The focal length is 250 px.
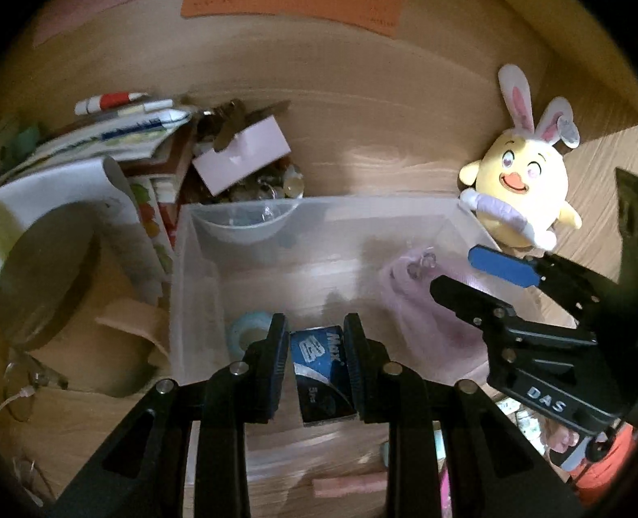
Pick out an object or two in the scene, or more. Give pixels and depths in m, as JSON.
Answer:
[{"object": "small blue box", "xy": [322, 373], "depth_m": 0.103}]

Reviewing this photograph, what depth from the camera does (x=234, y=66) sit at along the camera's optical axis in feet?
0.538

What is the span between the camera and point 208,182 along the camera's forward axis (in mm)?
171

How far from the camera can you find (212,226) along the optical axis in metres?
0.171

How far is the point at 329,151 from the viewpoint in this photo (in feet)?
0.878

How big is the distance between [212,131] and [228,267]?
0.380 feet

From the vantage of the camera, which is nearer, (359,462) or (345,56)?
(359,462)

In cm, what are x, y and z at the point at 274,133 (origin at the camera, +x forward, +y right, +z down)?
(16.9, -3.3, -9.5)

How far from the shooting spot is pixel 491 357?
0.273 feet

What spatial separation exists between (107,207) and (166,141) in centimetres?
5.4

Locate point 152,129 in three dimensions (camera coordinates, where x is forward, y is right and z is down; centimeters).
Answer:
(10.4, -9.4, -7.4)

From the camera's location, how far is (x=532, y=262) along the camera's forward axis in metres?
0.126

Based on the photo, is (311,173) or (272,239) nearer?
(272,239)

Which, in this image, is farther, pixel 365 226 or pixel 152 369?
pixel 365 226

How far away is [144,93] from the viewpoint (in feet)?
0.459

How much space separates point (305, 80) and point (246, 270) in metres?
0.190

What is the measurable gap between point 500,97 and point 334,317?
0.392 metres

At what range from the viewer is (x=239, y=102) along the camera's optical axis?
0.168 meters
